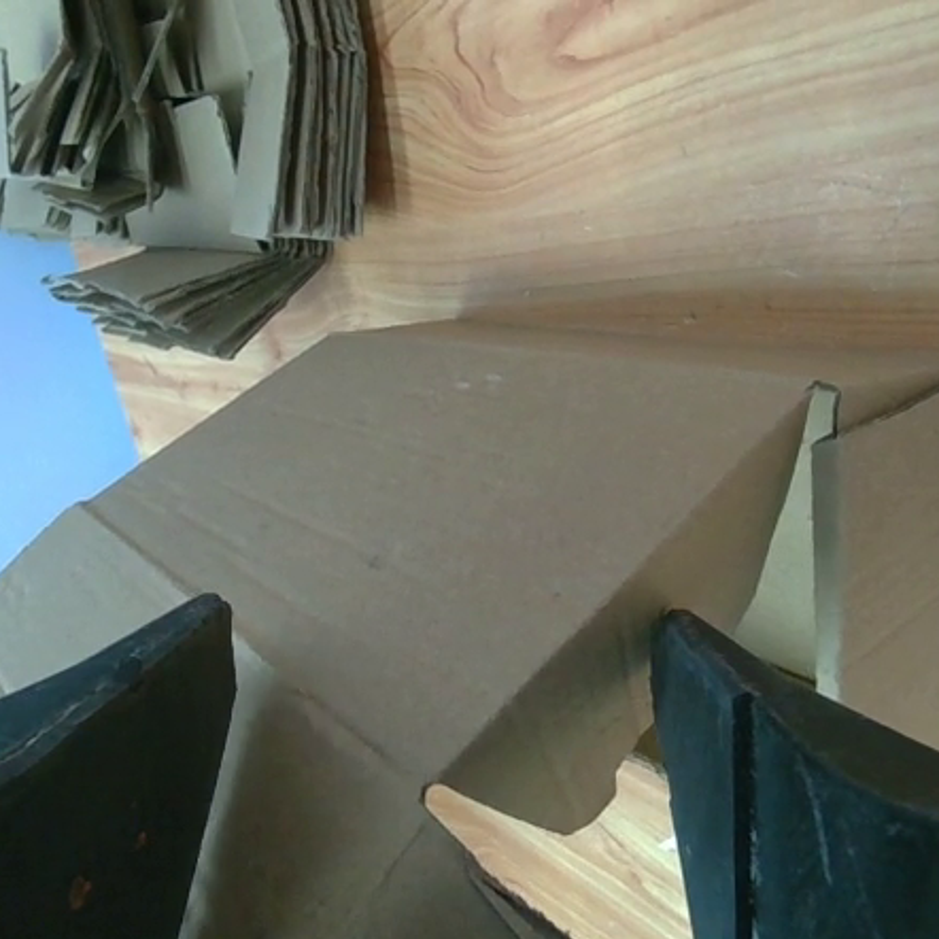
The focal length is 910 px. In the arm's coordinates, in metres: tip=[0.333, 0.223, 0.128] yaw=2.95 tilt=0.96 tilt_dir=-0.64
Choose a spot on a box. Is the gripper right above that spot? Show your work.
Box: at (476, 489)
Where the gripper would land: (441, 614)
Gap right in the image: about -0.018 m, ignoring height (the point only appears right of the landing spot because of the viewpoint)
Gap up in the image: about 0.009 m
Image right, in the arm's axes = (cos(yaw), sin(yaw)) = (cos(2.95), sin(2.95)) = (-0.982, 0.190)
Image up, in the arm's axes = (-sin(yaw), cos(yaw)) = (-0.190, -0.982)
Move = gap right * image right + gap up * image up = -0.018 * (-0.982, 0.190) + 0.009 * (-0.190, -0.982) = (0.016, -0.012) m
Goal = tip + move = (0.333, 0.223) + (0.016, -0.012) = (0.349, 0.211) m
Distance to move = sqrt(0.016^2 + (-0.012)^2) = 0.02000 m
Lined up (within 0.02 m)? 0.02000 >= 0.02, so no
